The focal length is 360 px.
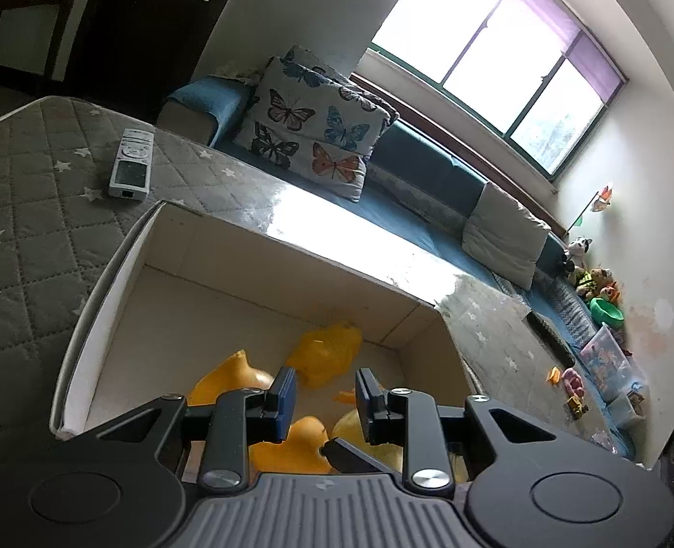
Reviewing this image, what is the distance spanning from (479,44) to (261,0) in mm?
1576

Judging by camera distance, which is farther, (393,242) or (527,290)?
(527,290)

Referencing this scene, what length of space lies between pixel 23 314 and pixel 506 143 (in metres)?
2.781

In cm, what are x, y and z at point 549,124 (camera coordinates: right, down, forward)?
(172.3, -122.7, 238.5)

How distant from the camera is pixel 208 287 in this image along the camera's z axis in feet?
0.940

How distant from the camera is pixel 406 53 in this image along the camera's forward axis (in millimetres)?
2119

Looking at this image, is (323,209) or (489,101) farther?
(489,101)

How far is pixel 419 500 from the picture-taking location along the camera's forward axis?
0.054m

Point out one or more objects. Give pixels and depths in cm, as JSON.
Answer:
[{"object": "orange duck", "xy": [227, 376], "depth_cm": 18.3}, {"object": "butterfly cushion", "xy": [315, 127], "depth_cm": 141.3}, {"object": "open cardboard box", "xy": [163, 287], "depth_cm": 26.0}, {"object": "white remote control", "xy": [131, 164], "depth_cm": 34.3}, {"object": "translucent yellow toy", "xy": [325, 347], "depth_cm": 27.2}]

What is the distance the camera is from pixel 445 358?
0.312 metres

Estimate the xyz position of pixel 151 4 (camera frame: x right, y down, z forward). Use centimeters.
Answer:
(-95.7, -144.8, 132.0)

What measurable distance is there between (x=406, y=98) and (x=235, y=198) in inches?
82.01

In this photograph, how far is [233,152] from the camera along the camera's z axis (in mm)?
1256

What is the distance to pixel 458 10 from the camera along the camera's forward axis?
1.915 metres

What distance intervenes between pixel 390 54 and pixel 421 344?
7.741 feet

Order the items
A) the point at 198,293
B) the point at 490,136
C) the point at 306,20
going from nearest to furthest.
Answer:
the point at 198,293, the point at 306,20, the point at 490,136

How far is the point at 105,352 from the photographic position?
0.616 ft

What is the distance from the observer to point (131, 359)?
204mm
